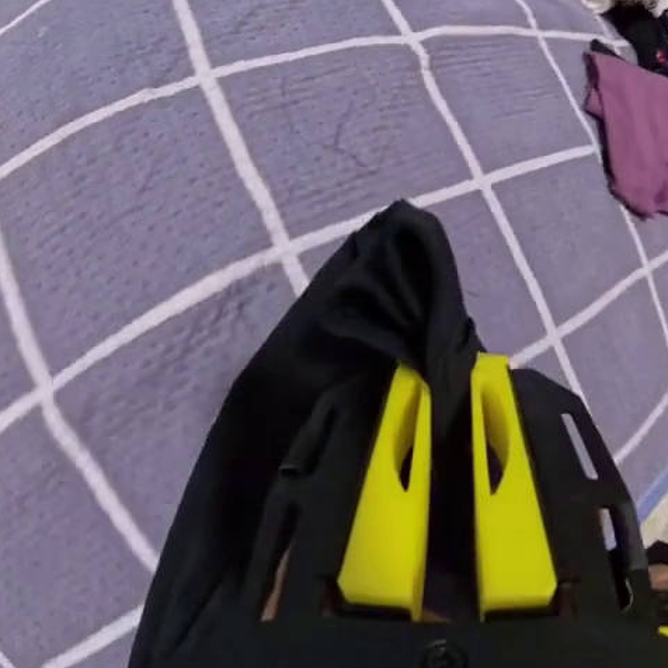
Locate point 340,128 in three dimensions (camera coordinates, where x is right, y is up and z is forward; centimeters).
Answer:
(-0.3, 17.9, 32.6)

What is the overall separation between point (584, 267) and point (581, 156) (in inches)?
5.86

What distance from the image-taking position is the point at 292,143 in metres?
0.315

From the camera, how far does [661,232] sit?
42.1 cm

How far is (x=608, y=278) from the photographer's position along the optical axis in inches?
15.26

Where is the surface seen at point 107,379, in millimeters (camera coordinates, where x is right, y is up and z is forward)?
(-164, -29, 266)

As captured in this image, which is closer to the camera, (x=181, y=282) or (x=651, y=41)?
(x=181, y=282)

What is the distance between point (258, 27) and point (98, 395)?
1.110 feet

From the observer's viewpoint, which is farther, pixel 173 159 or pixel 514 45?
pixel 514 45

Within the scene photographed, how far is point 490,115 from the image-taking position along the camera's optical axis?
36.5 centimetres

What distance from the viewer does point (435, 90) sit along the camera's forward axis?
353mm

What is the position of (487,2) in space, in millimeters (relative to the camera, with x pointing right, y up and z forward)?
(160, 434, 379)

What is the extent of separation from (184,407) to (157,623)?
0.541 ft

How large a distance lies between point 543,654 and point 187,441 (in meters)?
0.274

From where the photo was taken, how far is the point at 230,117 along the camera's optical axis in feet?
1.001

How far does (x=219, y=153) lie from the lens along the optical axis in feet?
0.984

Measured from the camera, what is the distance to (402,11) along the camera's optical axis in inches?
13.82

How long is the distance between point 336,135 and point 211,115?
107mm

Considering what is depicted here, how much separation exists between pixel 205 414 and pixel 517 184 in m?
0.362

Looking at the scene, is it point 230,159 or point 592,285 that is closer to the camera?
point 230,159

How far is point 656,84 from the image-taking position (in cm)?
38.8
